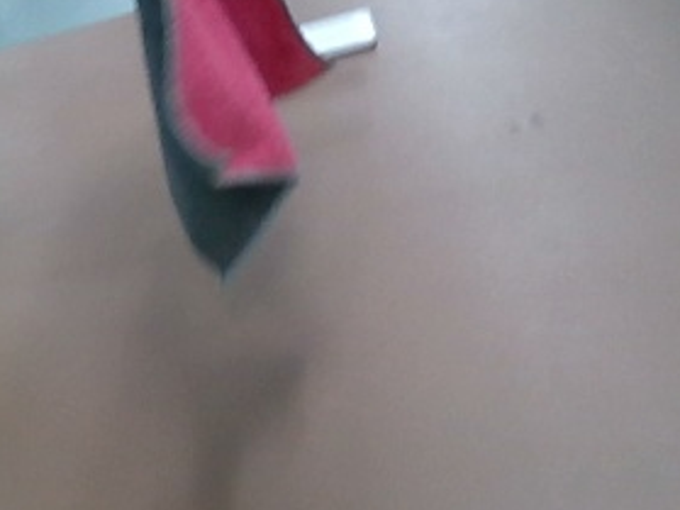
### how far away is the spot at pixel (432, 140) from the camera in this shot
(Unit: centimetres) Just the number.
89.6

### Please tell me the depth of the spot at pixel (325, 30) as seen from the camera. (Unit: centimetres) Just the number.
118.5

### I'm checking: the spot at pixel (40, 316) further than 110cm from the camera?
No

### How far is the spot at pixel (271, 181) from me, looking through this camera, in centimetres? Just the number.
49.5

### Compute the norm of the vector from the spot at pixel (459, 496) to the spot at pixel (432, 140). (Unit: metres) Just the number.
0.429

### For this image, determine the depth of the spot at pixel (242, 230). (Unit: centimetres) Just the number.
51.1

